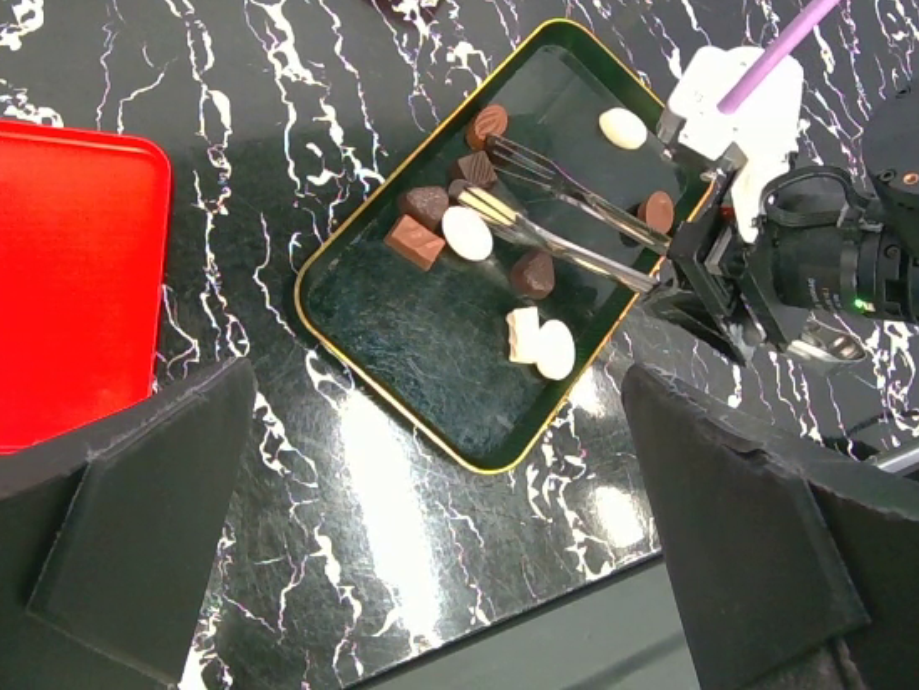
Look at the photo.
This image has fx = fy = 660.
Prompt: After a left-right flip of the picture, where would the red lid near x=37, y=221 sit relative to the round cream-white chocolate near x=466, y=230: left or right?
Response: right

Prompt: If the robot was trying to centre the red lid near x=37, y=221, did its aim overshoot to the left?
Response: no

